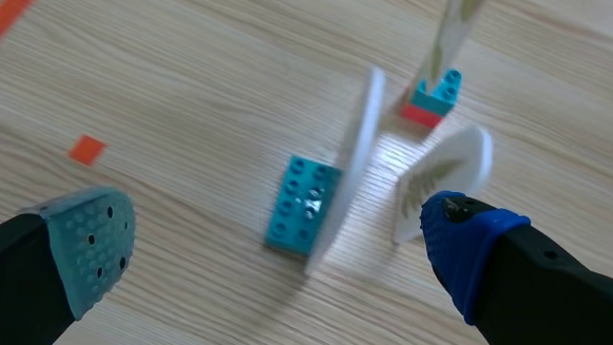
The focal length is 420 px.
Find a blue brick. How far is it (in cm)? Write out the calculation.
Position in the image: (308, 181)
Opposite edges: (284, 249), (316, 163)
Apparent span = sqrt((316 - 284)^2 + (249 - 163)^2) = 92 px
True span ≈ 6.7 cm
Distance = focal length * true span / apparent span = 420 * 6.7 / 92 = 30.6 cm
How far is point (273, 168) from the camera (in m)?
0.324
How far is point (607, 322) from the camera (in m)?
0.064
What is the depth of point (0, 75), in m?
0.310
